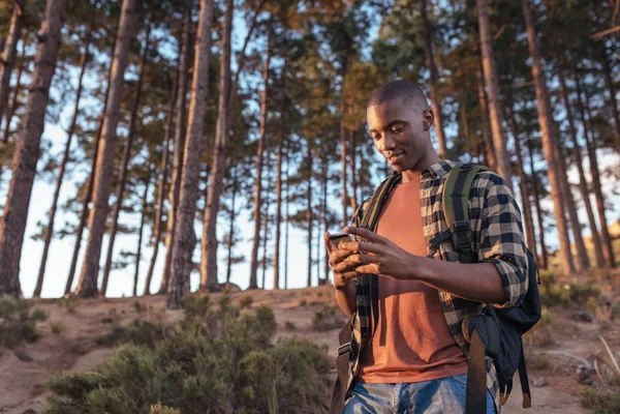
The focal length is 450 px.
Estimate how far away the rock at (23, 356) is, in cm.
619.7
